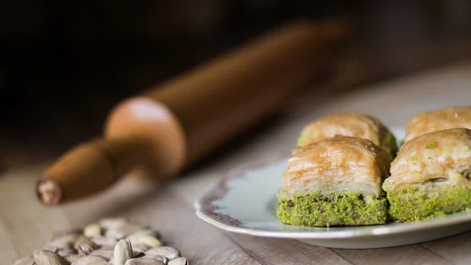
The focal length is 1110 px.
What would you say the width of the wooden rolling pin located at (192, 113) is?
51 mm
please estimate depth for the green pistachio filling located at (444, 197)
491 mm
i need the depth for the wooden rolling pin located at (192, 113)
705 mm
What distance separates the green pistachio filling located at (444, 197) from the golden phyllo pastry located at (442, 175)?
10 mm
